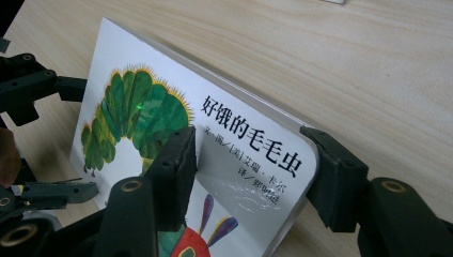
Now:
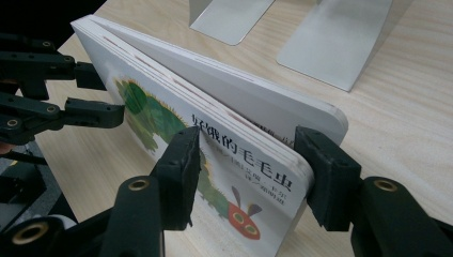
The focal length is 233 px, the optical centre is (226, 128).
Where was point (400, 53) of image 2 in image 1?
out of view
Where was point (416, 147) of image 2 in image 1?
[443, 66]
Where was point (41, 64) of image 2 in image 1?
moved
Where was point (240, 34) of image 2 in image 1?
out of view
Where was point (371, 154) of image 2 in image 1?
[375, 86]
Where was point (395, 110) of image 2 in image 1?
[412, 18]
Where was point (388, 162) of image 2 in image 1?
[399, 94]
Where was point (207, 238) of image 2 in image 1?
hidden
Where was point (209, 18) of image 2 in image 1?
out of view
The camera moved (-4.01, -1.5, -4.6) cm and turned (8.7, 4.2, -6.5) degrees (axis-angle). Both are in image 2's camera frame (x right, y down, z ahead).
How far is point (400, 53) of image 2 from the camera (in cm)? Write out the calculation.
In image 1: out of view, so can't triangulate
Estimated depth ~ 21.0 cm
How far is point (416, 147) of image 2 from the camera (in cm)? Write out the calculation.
In image 1: (443, 66)
Lens distortion: small
With the camera's turn undone = (443, 66) rotated by (-8.7, -4.2, 6.5) degrees = (413, 127)
Shift in y = 127 - 147 = -20 px
Pixels from centre = 127 - 128 = -1 px
Depth = (focal length * move down - pixels from centre * move ahead) / shift = (233 * (-1.5) - (-1) * (-4.6)) / (-20) = (-349.5 - 4.6) / (-20) = -354.1 / (-20) = 17.7 cm
